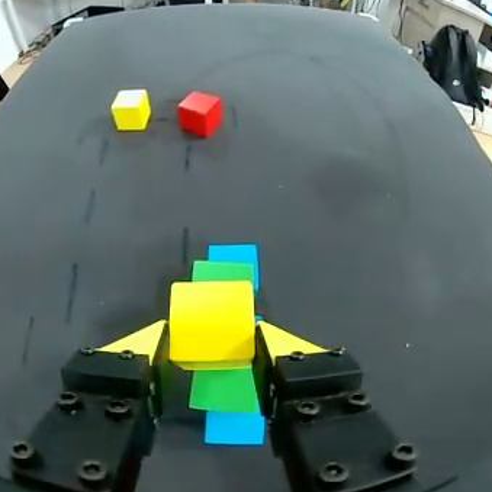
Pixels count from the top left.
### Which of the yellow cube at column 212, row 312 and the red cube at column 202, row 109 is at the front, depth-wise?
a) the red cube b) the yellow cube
b

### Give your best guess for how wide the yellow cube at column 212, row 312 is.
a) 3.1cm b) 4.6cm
a

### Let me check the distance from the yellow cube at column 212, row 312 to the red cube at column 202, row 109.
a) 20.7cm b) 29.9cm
a

